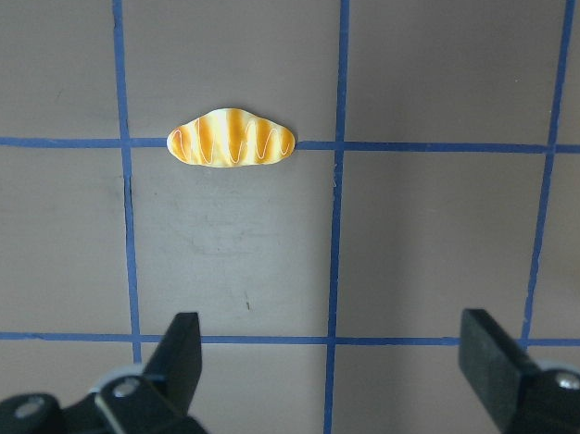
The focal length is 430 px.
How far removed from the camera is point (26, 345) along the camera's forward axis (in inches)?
21.22

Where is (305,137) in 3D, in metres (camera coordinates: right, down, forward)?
(0.017, -0.089, 0.482)

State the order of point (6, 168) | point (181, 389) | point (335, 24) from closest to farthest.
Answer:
point (181, 389), point (335, 24), point (6, 168)

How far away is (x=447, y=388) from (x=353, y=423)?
0.127 metres

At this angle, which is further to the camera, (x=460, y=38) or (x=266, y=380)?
(x=266, y=380)

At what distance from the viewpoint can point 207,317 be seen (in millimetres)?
529

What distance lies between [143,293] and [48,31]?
30.7 cm

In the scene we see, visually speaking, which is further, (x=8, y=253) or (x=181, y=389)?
(x=8, y=253)

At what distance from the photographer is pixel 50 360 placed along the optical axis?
0.543m

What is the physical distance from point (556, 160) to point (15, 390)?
0.710m

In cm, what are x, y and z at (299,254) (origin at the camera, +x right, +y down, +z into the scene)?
(1.2, 4.5, 51.1)

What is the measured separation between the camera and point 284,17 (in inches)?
17.96

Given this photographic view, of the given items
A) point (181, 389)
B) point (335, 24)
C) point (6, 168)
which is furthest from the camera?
point (6, 168)

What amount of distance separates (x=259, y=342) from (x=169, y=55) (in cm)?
34.8

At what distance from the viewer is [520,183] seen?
1.607 ft

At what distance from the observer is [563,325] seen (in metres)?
0.525

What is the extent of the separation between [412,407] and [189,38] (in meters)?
0.516

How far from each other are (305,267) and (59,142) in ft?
1.019

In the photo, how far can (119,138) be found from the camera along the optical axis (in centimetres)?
48.5

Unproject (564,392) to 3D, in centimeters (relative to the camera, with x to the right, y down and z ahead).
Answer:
(6.0, 3.9, 9.4)

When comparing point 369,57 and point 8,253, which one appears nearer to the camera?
point 369,57

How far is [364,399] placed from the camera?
21.63 inches

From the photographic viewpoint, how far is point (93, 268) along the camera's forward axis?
20.38 inches
